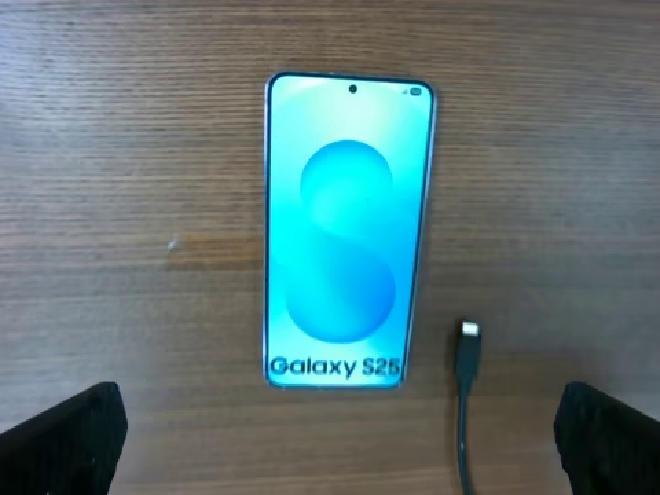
Relative to the camera, the phone seen at column 347, row 226 sits at a depth of 7.8 inches.
Of the spot at column 391, row 91 and the spot at column 195, row 369, the camera is farther from the spot at column 195, row 369.
In camera coordinates, the charger seen at column 468, row 341 has a depth of 8.8 inches.
The nearer to the camera, of the spot at column 381, row 424 and the spot at column 653, row 72, is the spot at column 653, row 72.
The distance from the camera to the spot at column 387, row 323 is 8.4 inches.
The distance from the camera to the spot at column 365, row 44 is 7.3 inches.
The distance separating the phone seen at column 347, row 226 and the spot at column 381, row 424 is roughly 4.5 inches.
Along the camera's viewing axis, the spot at column 187, row 52 is 7.2 inches out.
